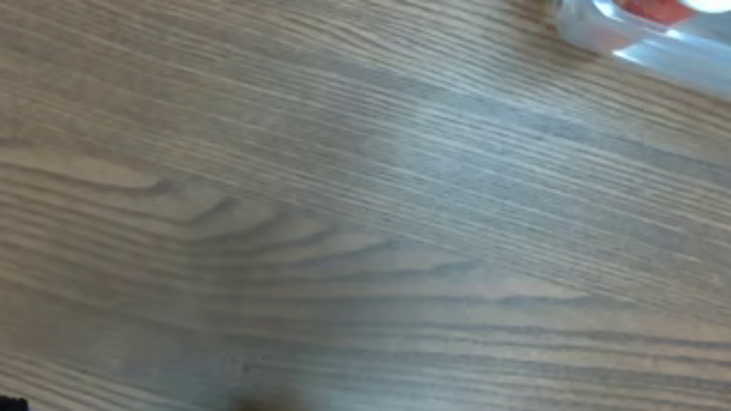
The spot at (316, 192) sits 0.40 metres from the camera.
The image puts the spot at (466, 77) at a depth of 0.40 metres.
In camera coordinates, the spot at (164, 72) has a depth of 0.40 metres.
